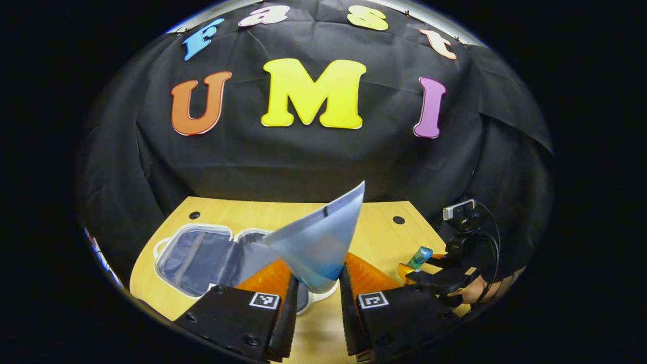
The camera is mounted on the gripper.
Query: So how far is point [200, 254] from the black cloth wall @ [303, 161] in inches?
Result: 18.1
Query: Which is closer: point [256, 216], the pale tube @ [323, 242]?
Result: pale tube @ [323, 242]
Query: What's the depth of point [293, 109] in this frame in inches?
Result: 17.9
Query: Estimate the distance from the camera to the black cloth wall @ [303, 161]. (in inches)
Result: 21.2
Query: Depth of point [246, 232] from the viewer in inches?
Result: 15.0
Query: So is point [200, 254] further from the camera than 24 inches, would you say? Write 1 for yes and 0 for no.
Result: 0
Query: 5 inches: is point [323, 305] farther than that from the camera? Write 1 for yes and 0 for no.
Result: 1
